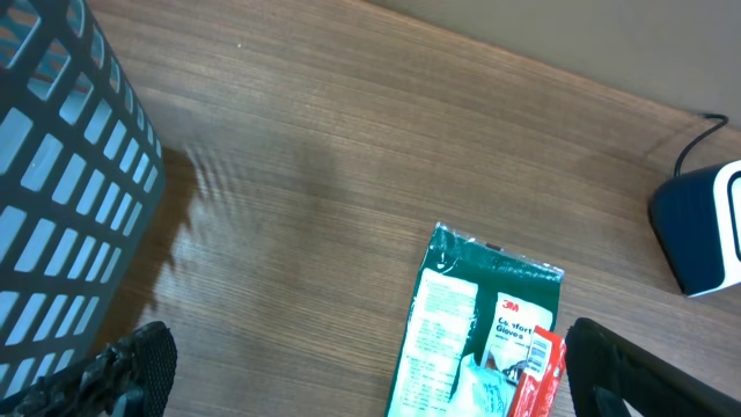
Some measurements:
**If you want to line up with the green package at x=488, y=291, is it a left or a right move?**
That's right.

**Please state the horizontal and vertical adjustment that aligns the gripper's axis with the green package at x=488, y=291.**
You'd move 10.6cm right and 14.5cm down.

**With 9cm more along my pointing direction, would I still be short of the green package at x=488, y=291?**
yes

